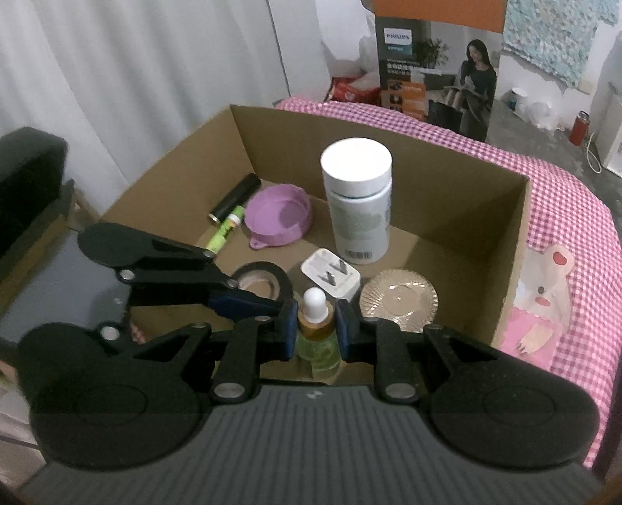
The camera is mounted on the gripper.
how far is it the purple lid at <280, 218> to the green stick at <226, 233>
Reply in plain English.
Straight-line distance, the purple lid at <280, 218> to the green stick at <226, 233>: 6.7cm.
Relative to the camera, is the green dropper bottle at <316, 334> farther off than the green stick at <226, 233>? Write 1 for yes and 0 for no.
0
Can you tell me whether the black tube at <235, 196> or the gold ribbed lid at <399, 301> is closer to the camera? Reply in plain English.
Between the black tube at <235, 196> and the gold ribbed lid at <399, 301>, the one closer to the camera is the gold ribbed lid.
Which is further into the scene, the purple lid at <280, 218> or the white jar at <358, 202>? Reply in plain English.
Of the pair the purple lid at <280, 218> and the white jar at <358, 202>, the one farther out is the purple lid.
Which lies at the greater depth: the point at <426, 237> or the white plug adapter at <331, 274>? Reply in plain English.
Of the pair the point at <426, 237> and the white plug adapter at <331, 274>, the one farther out is the point at <426, 237>.
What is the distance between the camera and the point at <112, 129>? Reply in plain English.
From the viewpoint of this photo, the point at <112, 129> is 84.7cm away.
